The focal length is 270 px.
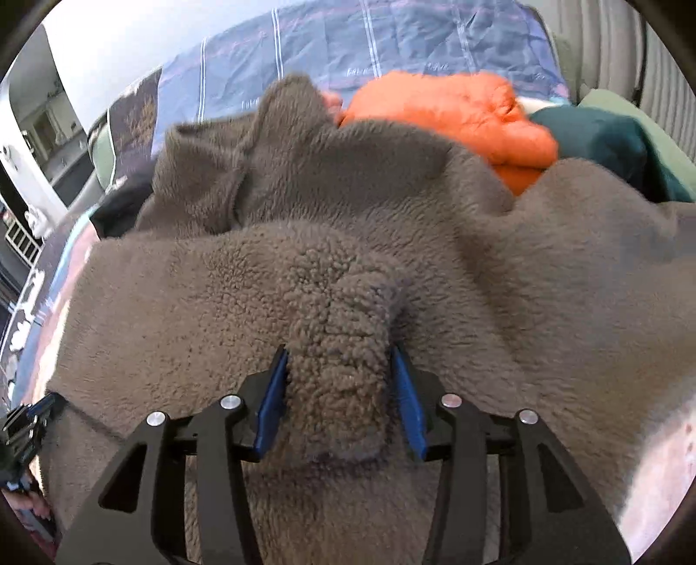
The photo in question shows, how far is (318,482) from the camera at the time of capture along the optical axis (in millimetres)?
94

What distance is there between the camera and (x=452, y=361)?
131mm

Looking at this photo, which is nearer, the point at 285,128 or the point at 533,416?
the point at 533,416

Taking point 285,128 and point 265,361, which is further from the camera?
point 285,128

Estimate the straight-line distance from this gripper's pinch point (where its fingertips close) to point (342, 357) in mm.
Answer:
26

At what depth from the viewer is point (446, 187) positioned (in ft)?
0.619

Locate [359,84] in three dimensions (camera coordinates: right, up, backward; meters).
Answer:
(0.045, 0.616, -0.654)

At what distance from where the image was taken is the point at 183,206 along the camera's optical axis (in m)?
0.253

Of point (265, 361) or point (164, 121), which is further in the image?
point (164, 121)

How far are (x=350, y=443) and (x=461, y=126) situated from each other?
0.247 m

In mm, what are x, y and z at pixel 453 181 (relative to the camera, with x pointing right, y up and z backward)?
(84, 80, -183)

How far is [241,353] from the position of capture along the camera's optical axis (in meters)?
0.128

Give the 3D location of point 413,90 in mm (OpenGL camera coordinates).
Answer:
(71, 201, -216)

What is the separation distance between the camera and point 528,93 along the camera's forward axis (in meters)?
0.535

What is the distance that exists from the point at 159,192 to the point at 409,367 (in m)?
0.325

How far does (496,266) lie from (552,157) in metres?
0.152

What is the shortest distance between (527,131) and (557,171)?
0.211ft

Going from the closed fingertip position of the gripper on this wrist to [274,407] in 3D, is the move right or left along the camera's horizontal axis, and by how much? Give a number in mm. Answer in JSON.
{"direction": "left", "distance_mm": 26}

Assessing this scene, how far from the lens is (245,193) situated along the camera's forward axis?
0.804 ft

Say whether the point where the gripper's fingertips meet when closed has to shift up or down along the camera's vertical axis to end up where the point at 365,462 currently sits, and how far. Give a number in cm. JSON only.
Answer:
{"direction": "down", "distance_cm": 4.1}

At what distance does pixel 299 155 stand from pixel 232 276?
0.131 m

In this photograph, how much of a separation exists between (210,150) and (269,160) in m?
0.070

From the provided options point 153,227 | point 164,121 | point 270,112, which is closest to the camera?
point 270,112

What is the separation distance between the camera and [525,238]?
0.132 meters

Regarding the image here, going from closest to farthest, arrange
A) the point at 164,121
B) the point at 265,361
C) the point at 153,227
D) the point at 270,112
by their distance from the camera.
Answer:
the point at 265,361 → the point at 270,112 → the point at 153,227 → the point at 164,121

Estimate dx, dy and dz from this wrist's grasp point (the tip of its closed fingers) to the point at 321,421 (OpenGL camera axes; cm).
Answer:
(-1.0, -1.8, 3.3)

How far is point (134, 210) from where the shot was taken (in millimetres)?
302
